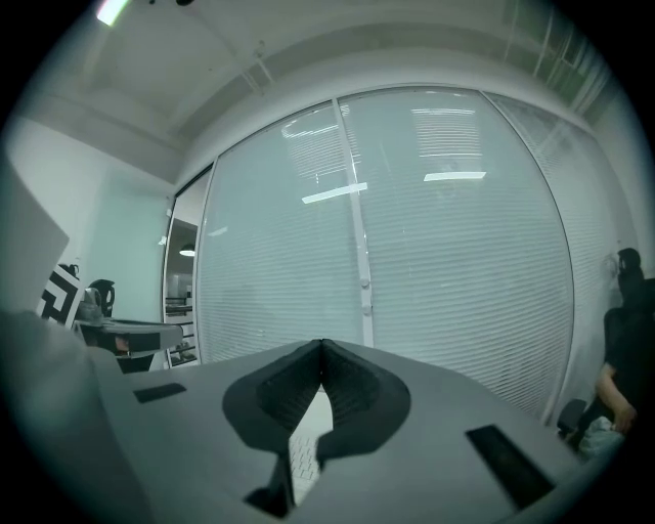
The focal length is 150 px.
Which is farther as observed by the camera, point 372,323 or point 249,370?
point 372,323

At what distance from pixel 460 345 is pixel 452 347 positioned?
2.4 cm

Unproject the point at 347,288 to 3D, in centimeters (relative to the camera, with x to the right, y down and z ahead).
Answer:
(6.2, 9.2, 49.8)

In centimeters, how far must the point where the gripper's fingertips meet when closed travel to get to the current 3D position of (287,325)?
50.7

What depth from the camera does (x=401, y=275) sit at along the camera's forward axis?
0.45 m

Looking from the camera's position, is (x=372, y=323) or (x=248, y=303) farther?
(x=248, y=303)

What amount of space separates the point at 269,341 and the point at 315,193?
2.022ft

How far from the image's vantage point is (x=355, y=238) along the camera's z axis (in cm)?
49.9

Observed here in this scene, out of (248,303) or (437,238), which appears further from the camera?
(248,303)

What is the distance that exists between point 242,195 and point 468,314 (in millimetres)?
1066

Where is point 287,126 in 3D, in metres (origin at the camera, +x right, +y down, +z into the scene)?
(-0.228, -0.739, 0.683)

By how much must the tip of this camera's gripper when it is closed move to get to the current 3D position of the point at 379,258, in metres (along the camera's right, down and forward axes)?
(0.167, -0.058, 0.368)

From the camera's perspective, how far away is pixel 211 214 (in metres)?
0.79

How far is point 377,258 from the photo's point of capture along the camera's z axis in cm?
47.7

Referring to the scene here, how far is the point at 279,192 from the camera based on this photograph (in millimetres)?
626

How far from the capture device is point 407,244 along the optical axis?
0.45 m

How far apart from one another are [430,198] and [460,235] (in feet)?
0.50

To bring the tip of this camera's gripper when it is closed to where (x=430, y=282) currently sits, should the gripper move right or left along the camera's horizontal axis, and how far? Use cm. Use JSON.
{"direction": "right", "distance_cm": 31.7}

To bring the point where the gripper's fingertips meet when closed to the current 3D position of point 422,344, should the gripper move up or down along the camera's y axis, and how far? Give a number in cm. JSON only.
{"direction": "down", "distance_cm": 21.1}

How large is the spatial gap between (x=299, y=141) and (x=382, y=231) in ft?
1.96

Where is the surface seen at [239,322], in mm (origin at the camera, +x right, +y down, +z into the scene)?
(-402, 287, 620)

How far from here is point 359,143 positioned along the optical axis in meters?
0.52

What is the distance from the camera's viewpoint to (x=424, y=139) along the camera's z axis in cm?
43.9

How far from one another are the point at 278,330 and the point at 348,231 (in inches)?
17.85

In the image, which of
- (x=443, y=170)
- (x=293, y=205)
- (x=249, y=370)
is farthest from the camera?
(x=293, y=205)

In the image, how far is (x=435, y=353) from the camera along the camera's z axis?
386 millimetres

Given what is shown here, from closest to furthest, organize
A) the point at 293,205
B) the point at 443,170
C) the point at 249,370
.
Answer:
the point at 249,370
the point at 443,170
the point at 293,205
